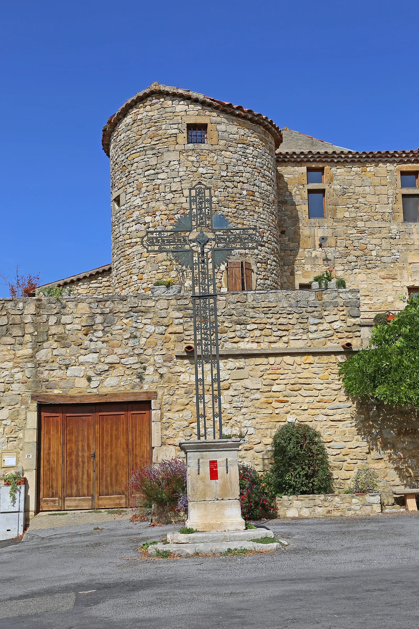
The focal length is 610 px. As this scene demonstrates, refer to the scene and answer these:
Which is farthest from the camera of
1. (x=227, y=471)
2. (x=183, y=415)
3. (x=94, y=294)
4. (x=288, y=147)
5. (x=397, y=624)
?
(x=288, y=147)

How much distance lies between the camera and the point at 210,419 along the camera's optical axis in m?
11.5

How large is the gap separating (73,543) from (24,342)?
13.8ft

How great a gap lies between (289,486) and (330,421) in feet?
5.59

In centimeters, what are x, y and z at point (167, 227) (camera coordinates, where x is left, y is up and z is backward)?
(108, 226, -1591)

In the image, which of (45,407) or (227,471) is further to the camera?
(45,407)

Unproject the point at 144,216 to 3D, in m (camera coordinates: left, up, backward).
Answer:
(1.72, 2.59, -16.30)

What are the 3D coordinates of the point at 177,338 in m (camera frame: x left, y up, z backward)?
(0.62, -0.47, -11.82)

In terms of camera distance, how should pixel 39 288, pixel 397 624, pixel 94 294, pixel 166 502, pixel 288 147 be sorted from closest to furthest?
pixel 397 624
pixel 166 502
pixel 39 288
pixel 94 294
pixel 288 147

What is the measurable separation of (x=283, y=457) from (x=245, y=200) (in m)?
7.90

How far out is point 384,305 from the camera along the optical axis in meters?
19.0

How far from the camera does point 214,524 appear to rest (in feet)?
25.1

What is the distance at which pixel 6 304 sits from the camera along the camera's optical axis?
1177 centimetres

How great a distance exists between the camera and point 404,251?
768 inches

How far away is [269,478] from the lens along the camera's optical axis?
10.8 m

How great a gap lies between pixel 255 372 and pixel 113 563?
17.7ft

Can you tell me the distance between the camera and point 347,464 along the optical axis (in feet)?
37.7

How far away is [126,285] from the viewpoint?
53.9 ft

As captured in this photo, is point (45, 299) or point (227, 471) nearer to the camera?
point (227, 471)

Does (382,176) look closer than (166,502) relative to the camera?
No

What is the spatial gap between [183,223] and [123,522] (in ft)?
17.1

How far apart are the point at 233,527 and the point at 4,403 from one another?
5734 mm

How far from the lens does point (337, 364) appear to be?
38.9 feet
